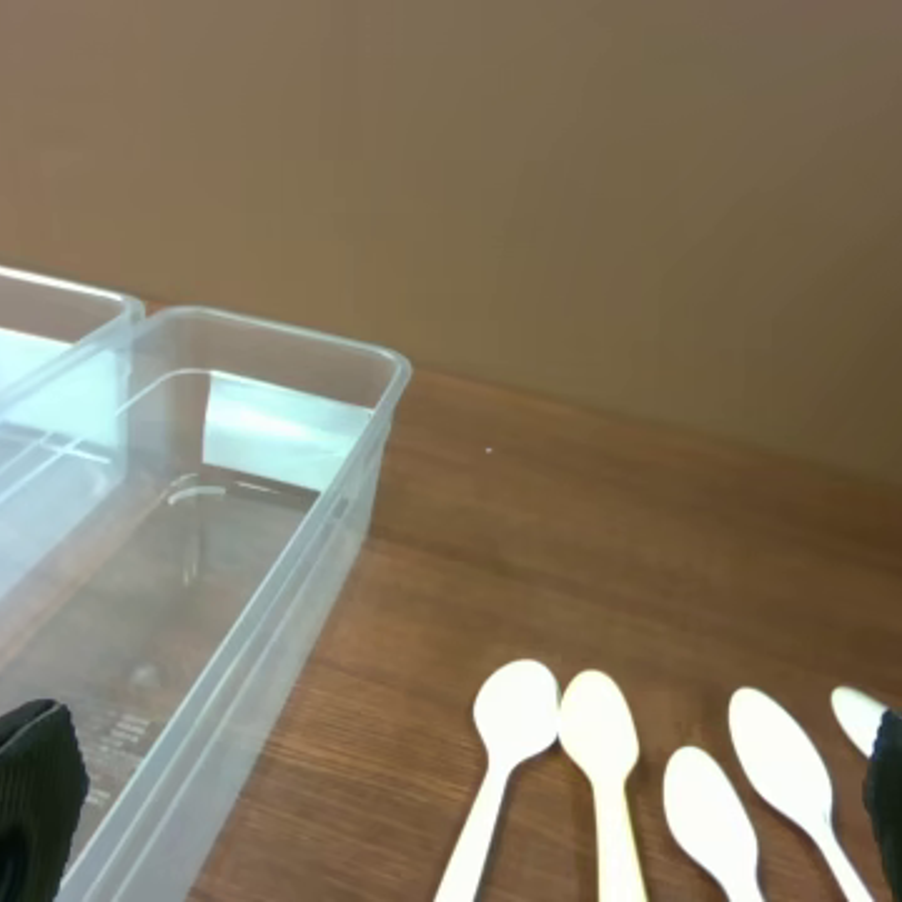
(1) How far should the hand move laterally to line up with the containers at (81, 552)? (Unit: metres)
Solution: left: 0.186 m
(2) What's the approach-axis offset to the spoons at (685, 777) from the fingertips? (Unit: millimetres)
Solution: around 175 mm
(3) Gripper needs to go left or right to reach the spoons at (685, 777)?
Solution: right
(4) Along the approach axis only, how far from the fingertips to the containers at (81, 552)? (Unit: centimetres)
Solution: around 25.3 cm
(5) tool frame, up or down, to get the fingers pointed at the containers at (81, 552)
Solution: down
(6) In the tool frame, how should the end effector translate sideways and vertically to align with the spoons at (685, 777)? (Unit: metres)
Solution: right: 0.086 m, down: 0.190 m
